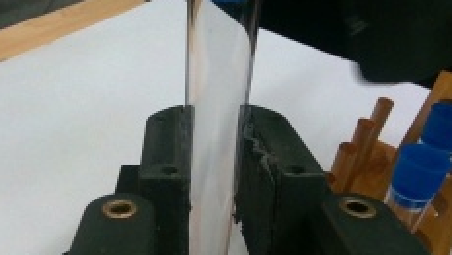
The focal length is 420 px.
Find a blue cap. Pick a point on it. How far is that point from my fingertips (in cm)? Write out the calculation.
Where the fingertips would meet: at (209, 157), depth ≈ 11.4 cm
Blue cap: at (423, 162), depth ≈ 14.3 cm
Forward = object depth - fingertip depth = 14.3 - 11.4 = 2.9 cm
Right of the fingertips ≈ 7.6 cm
Down from the fingertips ≈ 0.4 cm
Straight-line distance = sqrt(forward^2 + right^2 + down^2) = sqrt(2.9^2 + 7.6^2 + 0.4^2) = 8.1 cm
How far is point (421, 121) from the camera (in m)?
0.230
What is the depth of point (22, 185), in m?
0.291
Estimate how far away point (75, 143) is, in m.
0.329
